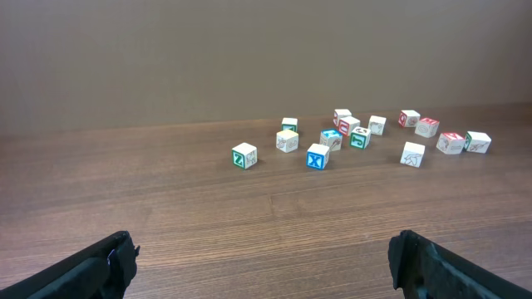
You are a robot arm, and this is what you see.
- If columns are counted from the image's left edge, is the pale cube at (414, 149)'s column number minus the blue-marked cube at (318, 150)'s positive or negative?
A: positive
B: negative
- A
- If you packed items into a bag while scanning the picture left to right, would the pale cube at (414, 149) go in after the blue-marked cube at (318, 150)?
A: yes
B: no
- A
